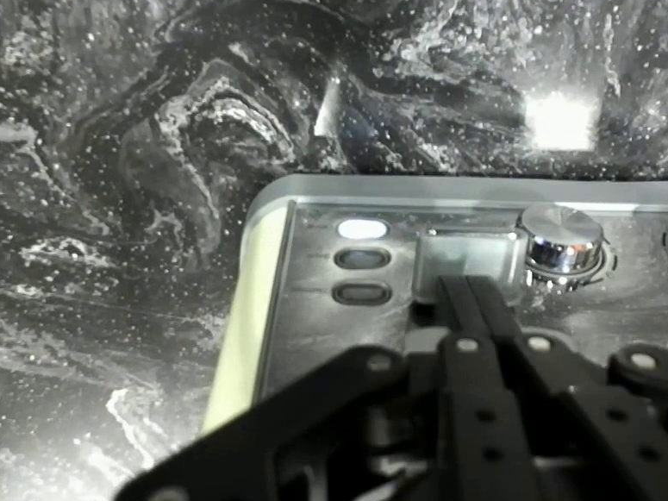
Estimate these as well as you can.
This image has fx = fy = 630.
**Question:** Camera-to-spot at pixel (163, 410) range?
**Answer:** 338 mm

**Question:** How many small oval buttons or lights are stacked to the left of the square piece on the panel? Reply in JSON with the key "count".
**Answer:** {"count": 3}

**Question:** From the camera, how far is the spot @ (561, 241)?
**Answer:** 196 mm

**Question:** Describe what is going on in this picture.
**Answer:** A black robotic gripper reaches over the control panel of a silver and pale yellow appliance, with its fingers at a square part of the panel. The appliance sits on a dark, marbled surface with white swirls and specks. A bright light reflects off the surface.

**Question:** What's the depth of the spot at pixel (573, 129) in this frame?
**Answer:** 243 mm

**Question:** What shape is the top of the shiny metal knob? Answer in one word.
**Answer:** Round

